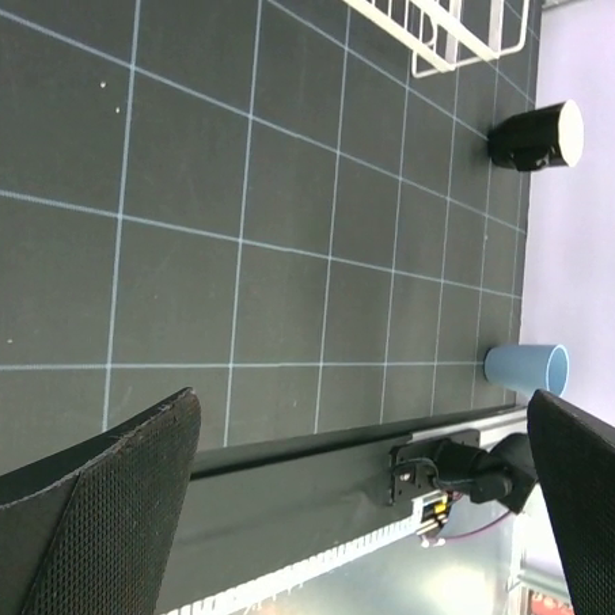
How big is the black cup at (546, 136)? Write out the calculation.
Physical span ≈ 12.9 cm
Edge pixels: (489, 144), (583, 131)
Apparent span = √((583 − 489)² + (144 − 131)²) = 95 px
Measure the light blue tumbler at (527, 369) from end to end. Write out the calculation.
Physical span ≈ 11.8 cm
Edge pixels: (485, 369), (568, 369)
Apparent span = 568 − 485 = 83 px
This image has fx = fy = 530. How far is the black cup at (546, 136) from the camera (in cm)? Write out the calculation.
Depth = focal length × physical span ÷ apparent span = 530 × 12.9 ÷ 95 = 72.0 cm
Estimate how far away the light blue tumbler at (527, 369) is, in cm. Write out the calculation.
Depth = focal length × physical span ÷ apparent span = 530 × 11.8 ÷ 83 = 75.3 cm
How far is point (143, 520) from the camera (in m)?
0.104
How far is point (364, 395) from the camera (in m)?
0.600
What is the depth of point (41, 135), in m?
0.340
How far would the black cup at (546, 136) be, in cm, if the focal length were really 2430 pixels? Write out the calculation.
Depth = focal length × physical span ÷ apparent span = 2430 × 12.9 ÷ 95 = 330.0 cm
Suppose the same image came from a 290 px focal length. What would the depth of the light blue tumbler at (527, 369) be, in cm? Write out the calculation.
Depth = focal length × physical span ÷ apparent span = 290 × 11.8 ÷ 83 = 41.2 cm
